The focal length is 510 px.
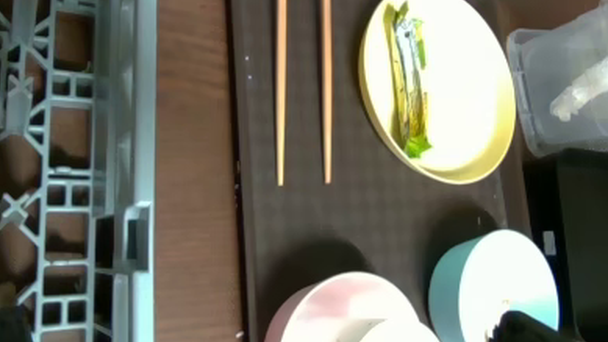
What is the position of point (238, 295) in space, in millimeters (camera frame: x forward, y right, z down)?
(353, -46, 87)

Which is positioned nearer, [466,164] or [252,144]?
[252,144]

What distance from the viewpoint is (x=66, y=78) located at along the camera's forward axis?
0.30m

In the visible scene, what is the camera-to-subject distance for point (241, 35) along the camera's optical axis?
1.236 feet

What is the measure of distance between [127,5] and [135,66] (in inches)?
2.01

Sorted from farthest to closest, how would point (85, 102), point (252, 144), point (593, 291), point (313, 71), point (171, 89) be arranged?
point (593, 291)
point (313, 71)
point (252, 144)
point (171, 89)
point (85, 102)

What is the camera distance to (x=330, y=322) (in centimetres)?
34.4

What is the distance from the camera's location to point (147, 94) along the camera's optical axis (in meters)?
0.24

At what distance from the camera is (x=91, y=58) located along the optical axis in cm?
31.0

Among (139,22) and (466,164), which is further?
(466,164)

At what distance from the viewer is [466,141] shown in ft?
1.60

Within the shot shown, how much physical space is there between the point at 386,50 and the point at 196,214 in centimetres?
22.7

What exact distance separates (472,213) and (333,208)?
0.509 feet

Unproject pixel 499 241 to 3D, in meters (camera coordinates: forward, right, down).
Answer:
(0.433, 0.160, 0.058)

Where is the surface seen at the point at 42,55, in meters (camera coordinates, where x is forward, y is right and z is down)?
(0.299, -0.161, -0.071)

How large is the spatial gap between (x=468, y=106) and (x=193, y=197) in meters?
0.29

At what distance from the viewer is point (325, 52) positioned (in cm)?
41.2

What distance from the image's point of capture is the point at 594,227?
0.58m

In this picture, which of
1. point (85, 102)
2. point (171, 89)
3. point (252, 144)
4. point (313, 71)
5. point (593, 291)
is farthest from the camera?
point (593, 291)

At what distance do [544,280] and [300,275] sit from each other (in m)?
0.22

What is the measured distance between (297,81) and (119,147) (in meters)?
0.18

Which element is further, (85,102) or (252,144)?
(252,144)

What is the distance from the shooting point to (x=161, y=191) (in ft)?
1.10
